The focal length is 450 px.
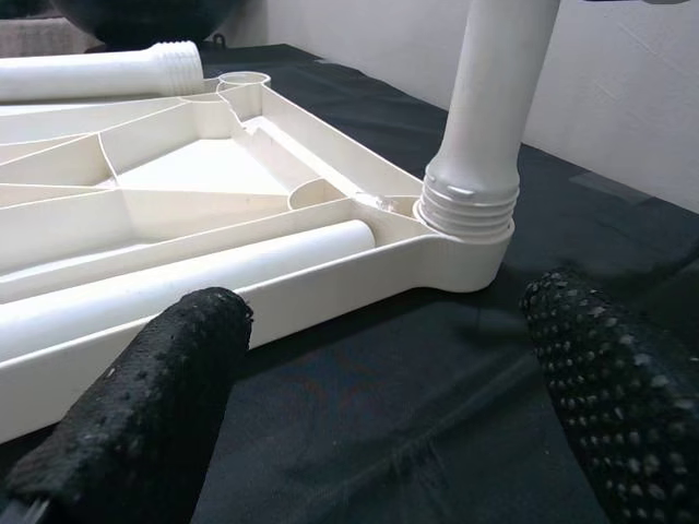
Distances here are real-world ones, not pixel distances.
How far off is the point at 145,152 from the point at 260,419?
28.8cm

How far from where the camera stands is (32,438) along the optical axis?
169 mm

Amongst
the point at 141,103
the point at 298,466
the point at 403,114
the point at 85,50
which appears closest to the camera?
the point at 298,466

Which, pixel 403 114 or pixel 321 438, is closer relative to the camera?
pixel 321 438

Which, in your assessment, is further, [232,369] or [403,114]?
[403,114]

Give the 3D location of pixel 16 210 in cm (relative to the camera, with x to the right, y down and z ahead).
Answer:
(-17.8, -2.8, 23.3)

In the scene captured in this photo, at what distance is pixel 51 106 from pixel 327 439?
1.379 feet

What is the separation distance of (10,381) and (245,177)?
0.24 metres

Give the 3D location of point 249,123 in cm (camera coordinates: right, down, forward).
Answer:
(-10.6, -14.0, 44.9)

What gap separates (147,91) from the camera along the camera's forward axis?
1.389 feet

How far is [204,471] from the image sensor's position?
75mm

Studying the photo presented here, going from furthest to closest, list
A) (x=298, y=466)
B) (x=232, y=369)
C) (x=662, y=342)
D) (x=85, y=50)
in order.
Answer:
(x=85, y=50) → (x=298, y=466) → (x=232, y=369) → (x=662, y=342)

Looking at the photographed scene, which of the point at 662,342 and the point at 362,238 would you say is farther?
the point at 362,238

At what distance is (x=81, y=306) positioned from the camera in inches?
7.13

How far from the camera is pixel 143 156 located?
14.97 inches

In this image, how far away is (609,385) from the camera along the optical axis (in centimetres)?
6.9

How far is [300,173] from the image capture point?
33.0 centimetres

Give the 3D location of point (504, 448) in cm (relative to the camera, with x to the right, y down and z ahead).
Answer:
(6.2, 7.7, 18.3)

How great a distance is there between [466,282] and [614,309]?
0.18 meters

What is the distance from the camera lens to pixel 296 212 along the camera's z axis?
0.25 meters

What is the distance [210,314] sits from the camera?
81mm

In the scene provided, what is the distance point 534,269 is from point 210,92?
351mm

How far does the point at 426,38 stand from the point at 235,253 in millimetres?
475
